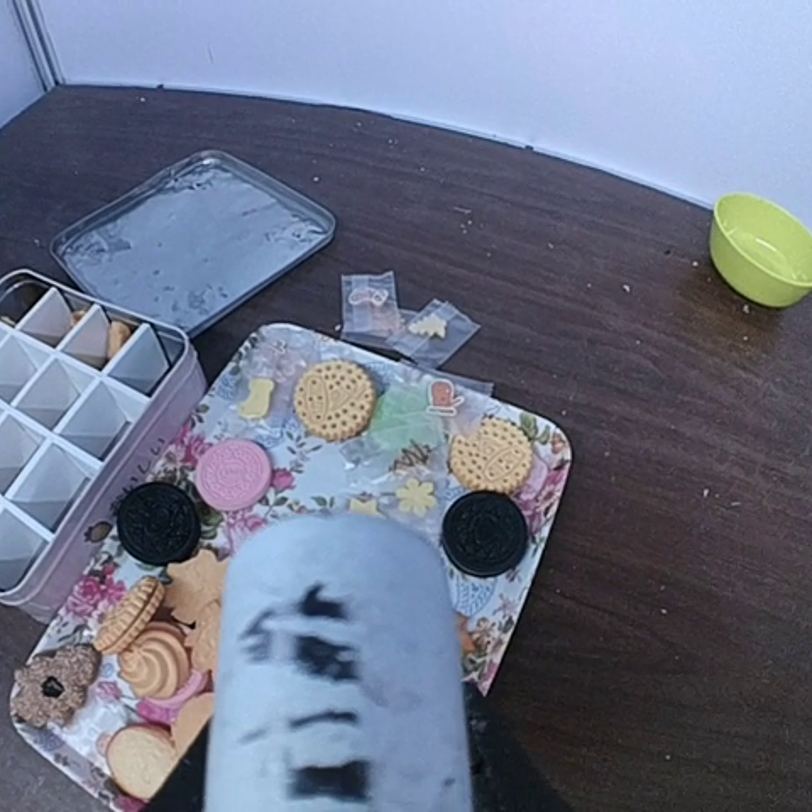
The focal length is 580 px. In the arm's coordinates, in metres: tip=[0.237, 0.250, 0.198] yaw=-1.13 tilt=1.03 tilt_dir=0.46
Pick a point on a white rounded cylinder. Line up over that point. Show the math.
White rounded cylinder: at (339, 672)
Spot straight below the gripper: (354, 709)
Gap right in the image ~ 0.000 m
Gap up in the image ~ 0.002 m
Image right, in the arm's axes = (cos(yaw), sin(yaw)) = (cos(-1.13), sin(-1.13)) = (0.427, -0.904)
Image up, in the arm's axes = (-sin(yaw), cos(yaw)) = (0.904, 0.427)
Move = gap right * image right + gap up * image up = 0.000 * (0.427, -0.904) + 0.002 * (0.904, 0.427) = (0.002, 0.001) m
Goal = tip + move = (0.237, 0.250) + (0.002, 0.001) = (0.239, 0.251) m
Length of the move = sqrt(0.002**2 + 0.001**2) = 0.002 m
Lined up already (within 0.02 m)? 0.002 < 0.02, so yes
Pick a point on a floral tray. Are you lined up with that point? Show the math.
Floral tray: at (379, 472)
Spot straight below the gripper: (354, 709)
Gap right in the image ~ 0.008 m
Gap up in the image ~ 0.143 m
Image right, in the arm's axes = (cos(yaw), sin(yaw)) = (cos(-1.13), sin(-1.13)) = (0.427, -0.904)
Image up, in the arm's axes = (-sin(yaw), cos(yaw)) = (0.904, 0.427)
Move = gap right * image right + gap up * image up = 0.008 * (0.427, -0.904) + 0.143 * (0.904, 0.427) = (0.133, 0.054) m
Goal = tip + move = (0.237, 0.250) + (0.133, 0.054) = (0.370, 0.304) m
Length of the move = sqrt(0.133**2 + 0.054**2) = 0.144 m
Lined up (within 0.02 m)? 0.144 >= 0.02, so no
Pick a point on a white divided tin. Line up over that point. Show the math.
White divided tin: at (16, 438)
Spot straight below the gripper: (354, 709)
Gap right in the image ~ -0.206 m
Gap up in the image ~ 0.150 m
Image right, in the arm's axes = (cos(yaw), sin(yaw)) = (cos(-1.13), sin(-1.13)) = (0.427, -0.904)
Image up, in the arm's axes = (-sin(yaw), cos(yaw)) = (0.904, 0.427)
Move = gap right * image right + gap up * image up = -0.206 * (0.427, -0.904) + 0.150 * (0.904, 0.427) = (0.048, 0.250) m
Goal = tip + move = (0.237, 0.250) + (0.048, 0.250) = (0.285, 0.500) m
Length of the move = sqrt(0.048**2 + 0.250**2) = 0.255 m
Lined up already (within 0.02 m)? 0.255 >= 0.02, so no
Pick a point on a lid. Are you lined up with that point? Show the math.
Lid: at (210, 229)
Spot straight below the gripper: (354, 709)
Gap right in the image ~ -0.120 m
Gap up in the image ~ 0.369 m
Image right, in the arm's axes = (cos(yaw), sin(yaw)) = (cos(-1.13), sin(-1.13)) = (0.427, -0.904)
Image up, in the arm's axes = (-sin(yaw), cos(yaw)) = (0.904, 0.427)
Move = gap right * image right + gap up * image up = -0.120 * (0.427, -0.904) + 0.369 * (0.904, 0.427) = (0.282, 0.266) m
Goal = tip + move = (0.237, 0.250) + (0.282, 0.266) = (0.519, 0.516) m
Length of the move = sqrt(0.282**2 + 0.266**2) = 0.388 m
Lined up (within 0.02 m)? 0.388 >= 0.02, so no
